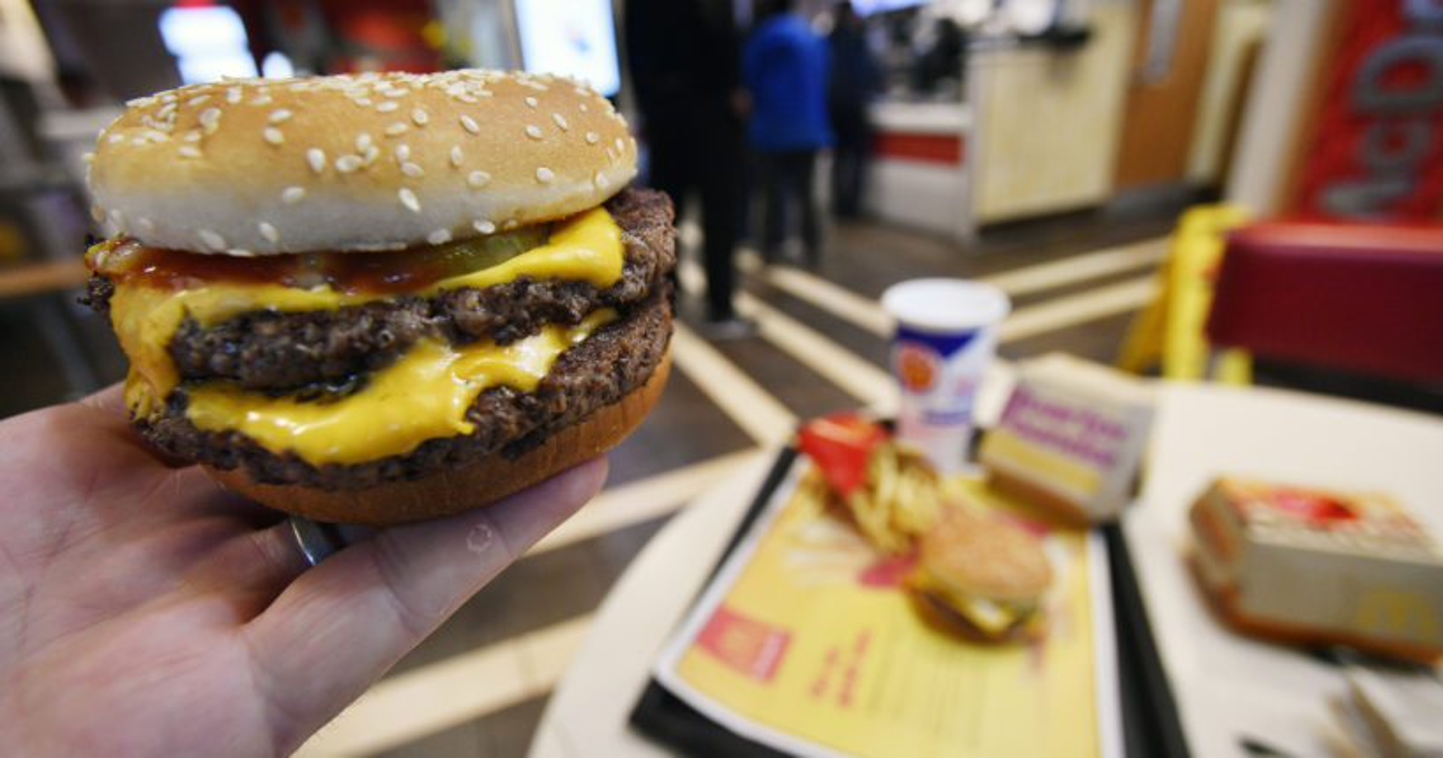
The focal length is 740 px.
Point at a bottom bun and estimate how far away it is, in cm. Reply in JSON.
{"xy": [463, 477], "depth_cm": 14.3}
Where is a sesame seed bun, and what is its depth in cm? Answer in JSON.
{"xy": [357, 161], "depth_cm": 12.5}
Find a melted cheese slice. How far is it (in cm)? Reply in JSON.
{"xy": [226, 301], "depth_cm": 13.0}
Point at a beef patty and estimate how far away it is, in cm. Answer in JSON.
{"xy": [414, 320], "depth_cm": 13.4}
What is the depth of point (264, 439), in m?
0.13
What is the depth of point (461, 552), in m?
0.15
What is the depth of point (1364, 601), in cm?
15.4
